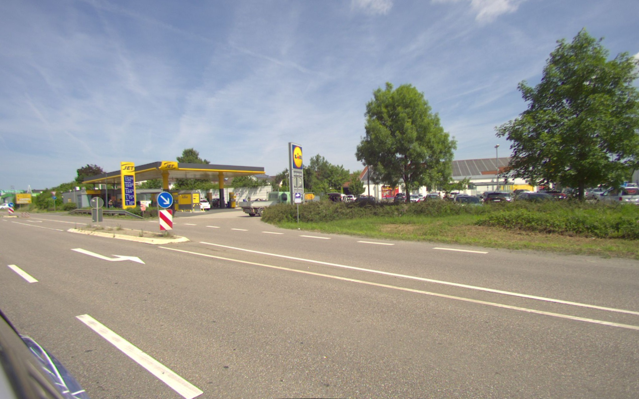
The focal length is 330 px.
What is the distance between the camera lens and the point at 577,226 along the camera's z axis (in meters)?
12.4

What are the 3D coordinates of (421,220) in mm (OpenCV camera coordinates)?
(5459, 1107, 16891)

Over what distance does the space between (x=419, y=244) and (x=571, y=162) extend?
1155cm

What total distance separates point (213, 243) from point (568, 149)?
689 inches

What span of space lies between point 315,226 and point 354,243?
24.8 ft

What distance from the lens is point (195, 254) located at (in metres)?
9.93

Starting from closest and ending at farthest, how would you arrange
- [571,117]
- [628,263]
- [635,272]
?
[635,272] → [628,263] → [571,117]

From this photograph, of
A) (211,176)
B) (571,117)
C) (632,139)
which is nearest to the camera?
(632,139)

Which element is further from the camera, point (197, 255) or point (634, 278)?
point (197, 255)

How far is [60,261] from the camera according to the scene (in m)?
8.99

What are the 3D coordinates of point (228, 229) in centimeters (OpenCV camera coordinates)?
(-511, 178, 1968)

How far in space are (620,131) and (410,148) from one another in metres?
9.40

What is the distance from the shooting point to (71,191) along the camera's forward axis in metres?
70.1

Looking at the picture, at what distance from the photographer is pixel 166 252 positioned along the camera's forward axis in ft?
33.5

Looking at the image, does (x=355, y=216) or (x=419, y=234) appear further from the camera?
(x=355, y=216)

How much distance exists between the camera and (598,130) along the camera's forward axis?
52.5 feet

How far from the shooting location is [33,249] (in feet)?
38.9

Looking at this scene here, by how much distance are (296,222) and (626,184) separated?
17026 mm

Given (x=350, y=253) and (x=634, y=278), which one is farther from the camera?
(x=350, y=253)

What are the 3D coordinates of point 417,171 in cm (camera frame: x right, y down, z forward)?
(588, -149, 1902)

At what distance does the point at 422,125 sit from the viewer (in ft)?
59.3

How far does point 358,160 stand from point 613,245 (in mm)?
13081

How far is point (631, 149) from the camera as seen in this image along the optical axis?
1682 cm
